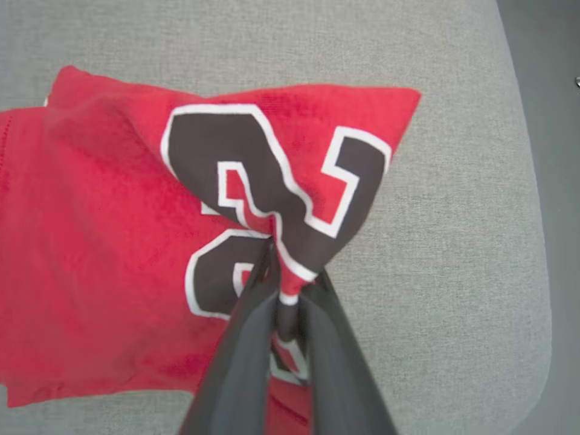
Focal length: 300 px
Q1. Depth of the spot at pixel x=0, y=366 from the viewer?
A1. 160 mm

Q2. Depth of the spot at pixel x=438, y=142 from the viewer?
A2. 232 mm

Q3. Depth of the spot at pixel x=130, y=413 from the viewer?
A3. 169 mm

